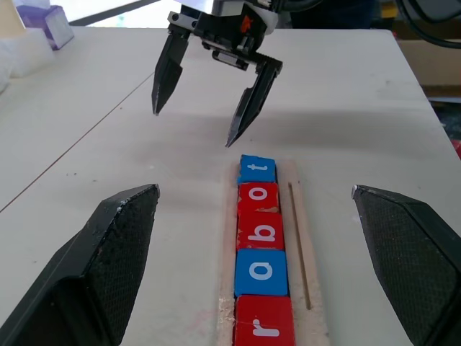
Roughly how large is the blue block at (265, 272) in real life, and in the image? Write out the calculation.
Actual size ≈ 3.1 cm
Edge pixels: (235, 272), (286, 272)
Size in the image = 286 - 235 = 51 px
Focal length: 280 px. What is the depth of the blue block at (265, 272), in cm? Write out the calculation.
Depth = focal length * actual size / size in the image = 280 * 3.1 / 51 = 17.0 cm
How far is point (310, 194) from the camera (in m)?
0.23
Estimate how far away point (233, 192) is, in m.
0.23
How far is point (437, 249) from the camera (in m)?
0.06
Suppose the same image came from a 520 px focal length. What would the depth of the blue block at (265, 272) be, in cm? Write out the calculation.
Depth = focal length * actual size / size in the image = 520 * 3.1 / 51 = 31.6 cm
